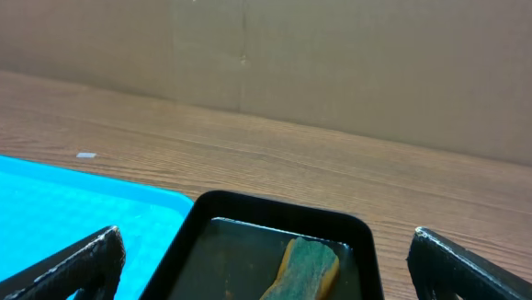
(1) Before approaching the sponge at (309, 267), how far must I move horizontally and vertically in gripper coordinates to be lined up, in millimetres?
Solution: 40 to the right, 152 down
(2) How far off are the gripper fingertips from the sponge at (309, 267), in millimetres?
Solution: 200
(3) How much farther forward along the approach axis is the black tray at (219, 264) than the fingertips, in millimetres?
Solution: 143
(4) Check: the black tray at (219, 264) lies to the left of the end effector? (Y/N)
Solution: Y
